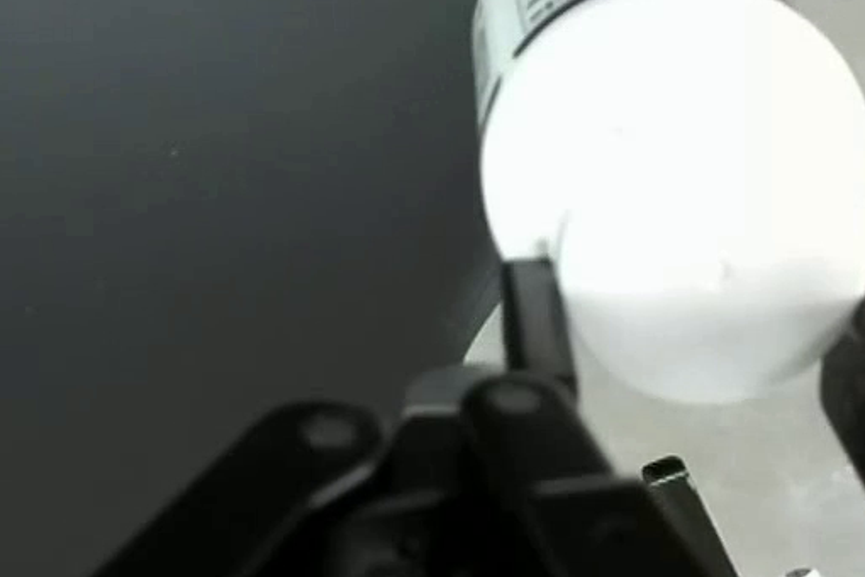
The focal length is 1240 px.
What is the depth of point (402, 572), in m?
0.12
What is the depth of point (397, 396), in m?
0.36
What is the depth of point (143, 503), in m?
0.38
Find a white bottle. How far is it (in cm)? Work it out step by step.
Position in the image: (672, 99)
Endpoints: (553, 260), (801, 17)
Size in the image = √((801 - 553)² + (260 - 17)²) = 347 px
Real size ≈ 4.5 cm
Depth = focal length × real size / size in the image = 1240 × 4.5 / 347 = 16.1 cm
